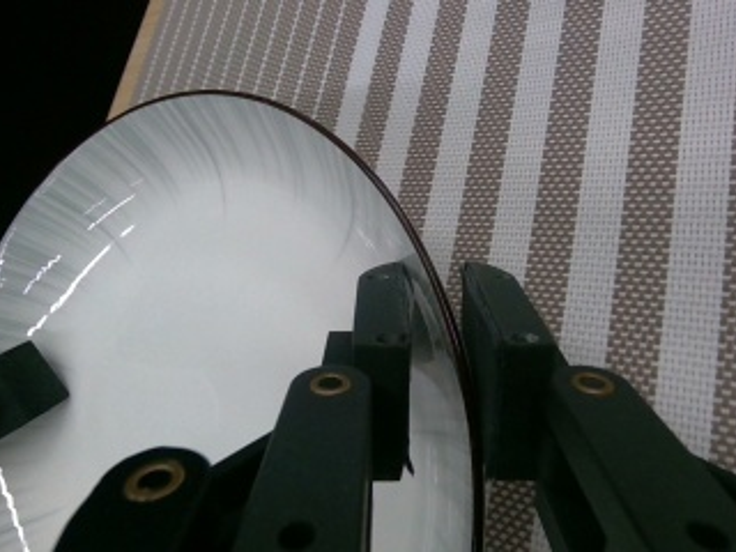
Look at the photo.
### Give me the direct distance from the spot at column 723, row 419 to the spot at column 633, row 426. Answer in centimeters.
6.1 centimeters

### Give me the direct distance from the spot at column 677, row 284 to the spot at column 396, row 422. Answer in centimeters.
8.1 centimeters

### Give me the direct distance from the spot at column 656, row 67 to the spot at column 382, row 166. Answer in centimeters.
8.5 centimeters

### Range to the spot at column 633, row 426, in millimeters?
60 millimeters

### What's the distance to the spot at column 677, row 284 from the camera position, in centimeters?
11.3 centimeters

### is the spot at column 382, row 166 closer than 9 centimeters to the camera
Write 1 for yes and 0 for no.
0

